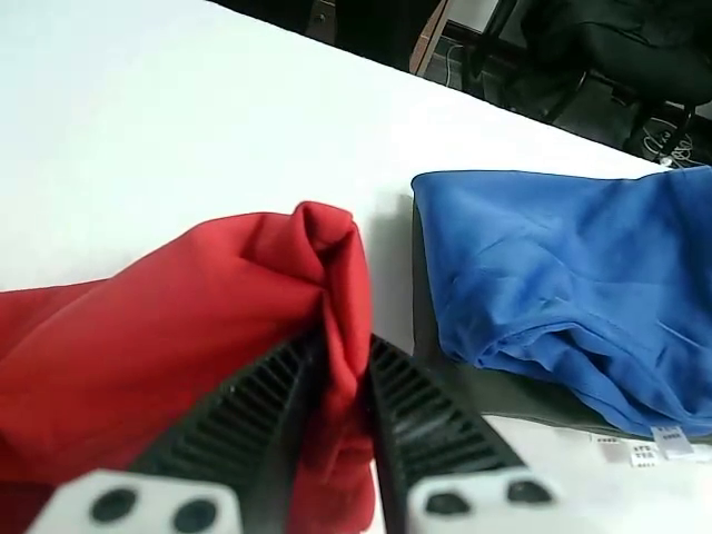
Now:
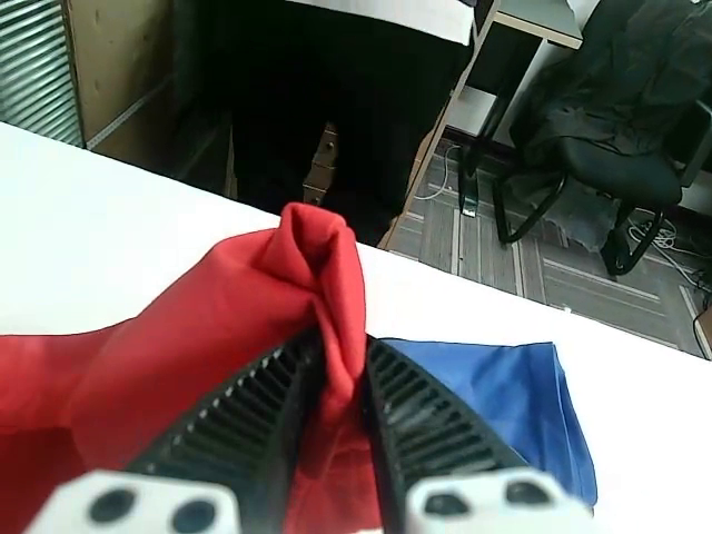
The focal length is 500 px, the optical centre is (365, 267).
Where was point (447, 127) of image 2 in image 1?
[449, 22]
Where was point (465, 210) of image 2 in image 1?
hidden
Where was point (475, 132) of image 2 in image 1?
[480, 29]
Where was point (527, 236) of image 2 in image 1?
hidden
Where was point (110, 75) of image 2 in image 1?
out of view
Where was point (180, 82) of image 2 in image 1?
out of view
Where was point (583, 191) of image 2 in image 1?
[596, 97]
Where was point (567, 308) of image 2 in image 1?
hidden
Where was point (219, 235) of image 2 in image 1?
[167, 34]
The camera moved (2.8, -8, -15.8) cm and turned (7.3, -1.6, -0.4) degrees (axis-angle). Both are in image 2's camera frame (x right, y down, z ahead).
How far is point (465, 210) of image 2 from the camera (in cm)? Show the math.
Same point in image 1: hidden, so can't triangulate
Estimated depth ≈ 200.8 cm
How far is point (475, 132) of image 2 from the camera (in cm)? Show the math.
Same point in image 1: (480, 29)
Lens distortion: small
Corrected for the turn = (480, 29) rotated by (-7.3, 1.6, 0.4) degrees = (490, 103)
Parallax in y = 103 − 132 = -29 px
Pixels from centre = 103 − 267 = -164 px
Depth = (focal length × move down − pixels from centre × move ahead) / parallax = (500 × (-8) − (-164) × (-15.8)) / (-29) = (-4000 − 2591.2) / (-29) = -6591.2 / (-29) = 227.3 cm
